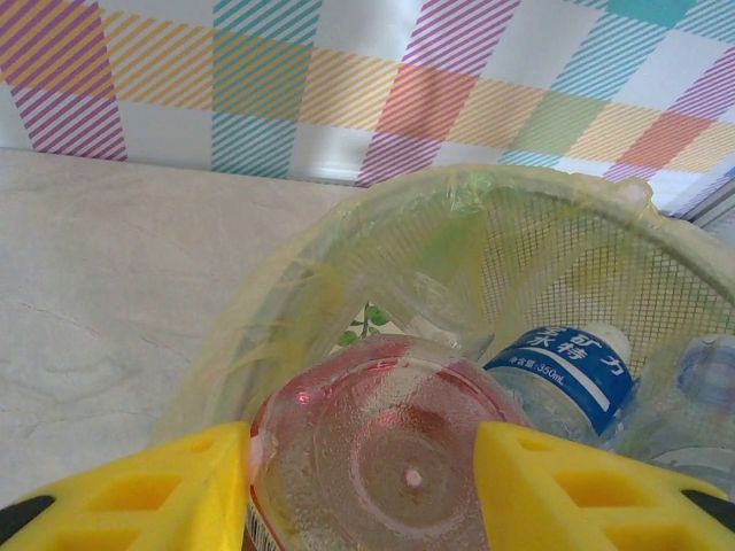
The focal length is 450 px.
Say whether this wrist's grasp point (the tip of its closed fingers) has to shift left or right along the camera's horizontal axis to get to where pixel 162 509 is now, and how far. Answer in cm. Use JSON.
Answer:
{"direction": "left", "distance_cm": 2.7}

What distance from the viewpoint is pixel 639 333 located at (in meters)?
0.244

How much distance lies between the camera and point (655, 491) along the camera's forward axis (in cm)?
6.3

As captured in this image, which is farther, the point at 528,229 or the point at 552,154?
the point at 552,154

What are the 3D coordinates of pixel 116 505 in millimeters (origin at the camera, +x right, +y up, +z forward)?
(-38, -35, 69)

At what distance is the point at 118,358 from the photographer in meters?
0.382

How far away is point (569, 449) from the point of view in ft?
0.250

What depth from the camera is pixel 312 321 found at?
0.553ft

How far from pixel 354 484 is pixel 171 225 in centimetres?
42.3

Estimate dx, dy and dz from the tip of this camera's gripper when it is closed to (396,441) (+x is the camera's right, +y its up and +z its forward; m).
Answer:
(0.008, -0.004, 0.015)

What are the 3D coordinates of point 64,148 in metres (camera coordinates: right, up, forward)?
(-0.309, 0.134, 0.465)

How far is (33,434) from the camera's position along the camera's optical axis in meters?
0.336

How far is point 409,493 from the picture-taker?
103 mm

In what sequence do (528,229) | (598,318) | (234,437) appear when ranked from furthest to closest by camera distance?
(598,318) → (528,229) → (234,437)

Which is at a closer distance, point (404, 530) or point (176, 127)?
point (404, 530)

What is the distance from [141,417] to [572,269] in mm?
337

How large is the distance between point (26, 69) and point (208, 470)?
469 mm

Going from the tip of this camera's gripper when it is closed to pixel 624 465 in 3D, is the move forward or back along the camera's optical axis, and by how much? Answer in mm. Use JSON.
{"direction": "back", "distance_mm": 23}

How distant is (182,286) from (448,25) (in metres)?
0.350

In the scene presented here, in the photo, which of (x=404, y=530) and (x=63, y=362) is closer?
(x=404, y=530)

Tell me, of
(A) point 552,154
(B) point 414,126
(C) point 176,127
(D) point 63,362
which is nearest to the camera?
(D) point 63,362

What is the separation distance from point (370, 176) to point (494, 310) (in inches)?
13.31

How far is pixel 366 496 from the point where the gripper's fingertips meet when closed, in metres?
0.017

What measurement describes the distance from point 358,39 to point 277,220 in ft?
0.664

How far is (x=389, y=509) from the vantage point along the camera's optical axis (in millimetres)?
101

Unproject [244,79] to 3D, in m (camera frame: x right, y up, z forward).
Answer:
(-0.112, 0.189, 0.430)

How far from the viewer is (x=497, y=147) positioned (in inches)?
21.94
